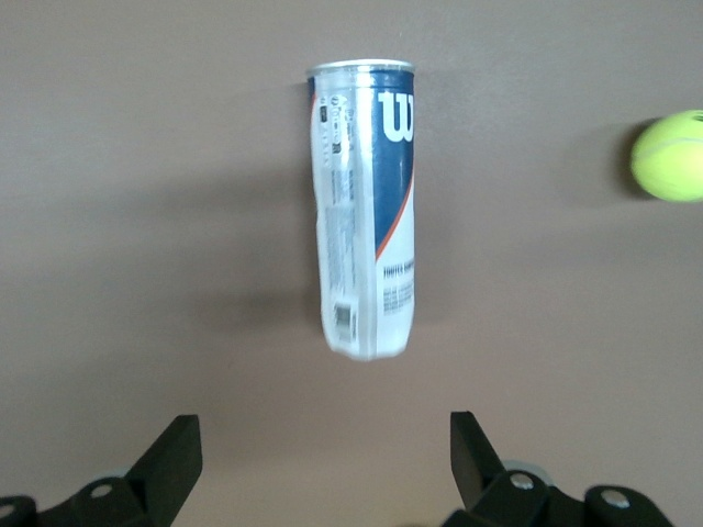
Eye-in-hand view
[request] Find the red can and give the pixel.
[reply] This image doesn't seem to have a red can in it.
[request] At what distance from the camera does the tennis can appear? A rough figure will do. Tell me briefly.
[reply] Estimated at 29 cm.
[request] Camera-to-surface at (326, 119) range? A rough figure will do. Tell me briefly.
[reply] It's 28 cm away.
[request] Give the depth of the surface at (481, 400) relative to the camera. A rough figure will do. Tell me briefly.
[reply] Estimated at 41 cm.
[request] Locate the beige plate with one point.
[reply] I can't find the beige plate in this picture.
